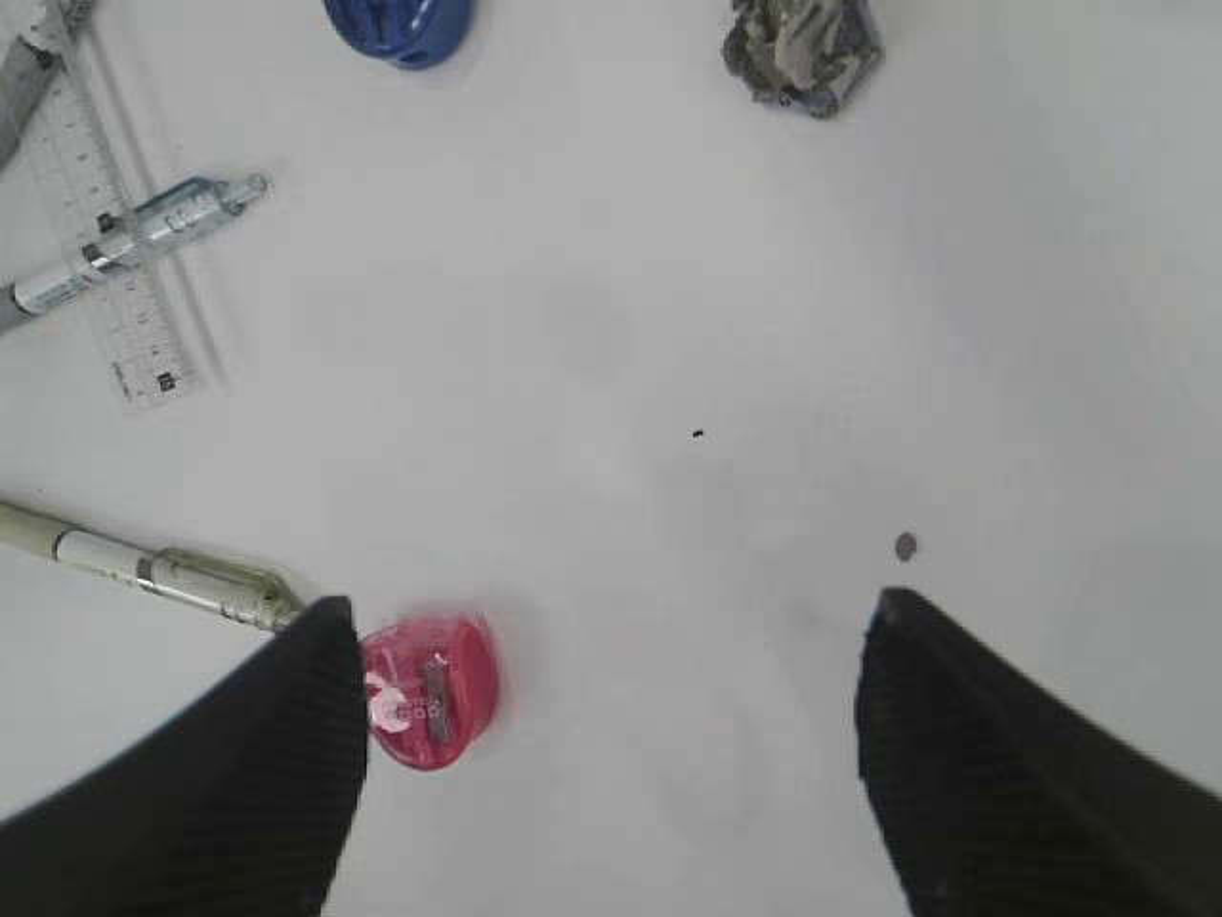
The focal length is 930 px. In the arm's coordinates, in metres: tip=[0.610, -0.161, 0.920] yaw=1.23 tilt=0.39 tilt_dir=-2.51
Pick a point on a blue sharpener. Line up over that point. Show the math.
Blue sharpener: pixel (409, 33)
Where the gripper would land: (759, 420)
Offset right in the image ≈ -0.089 m
Offset up in the image ≈ 0.097 m
Image right, in the arm's axes = (cos(yaw), sin(yaw)) = (cos(1.23), sin(1.23)) = (0.334, 0.942)
Image up, in the arm's axes = (-sin(yaw), cos(yaw)) = (-0.942, 0.334)
Move = offset right × image right + offset up × image up = -0.089 × (0.334, 0.942) + 0.097 × (-0.942, 0.334) = (-0.121, -0.051) m
Target = tip + move = (0.610, -0.161) + (-0.121, -0.051) = (0.489, -0.212) m
Distance to move = √((-0.121)² + (-0.051)²) = 0.131 m
Already lined up (within 0.02 m)? 0.131 ≥ 0.02, so no
